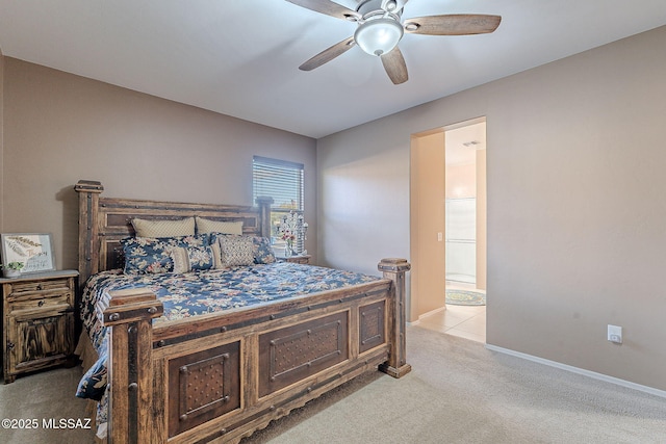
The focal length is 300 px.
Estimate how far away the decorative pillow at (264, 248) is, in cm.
362.9
